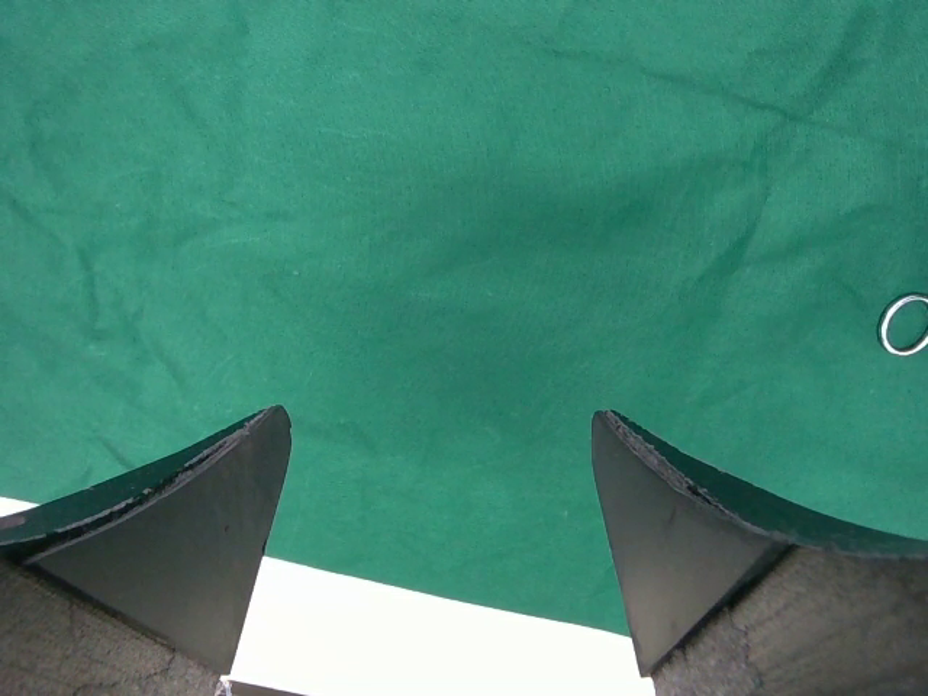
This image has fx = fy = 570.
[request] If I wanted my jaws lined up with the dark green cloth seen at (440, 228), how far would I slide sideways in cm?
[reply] 0.7 cm to the left
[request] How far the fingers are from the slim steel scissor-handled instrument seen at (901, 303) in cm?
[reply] approx. 25.7 cm
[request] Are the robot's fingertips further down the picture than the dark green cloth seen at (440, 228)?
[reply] yes
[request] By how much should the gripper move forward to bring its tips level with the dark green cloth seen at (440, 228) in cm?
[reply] approx. 13.3 cm
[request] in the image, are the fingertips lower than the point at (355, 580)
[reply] no
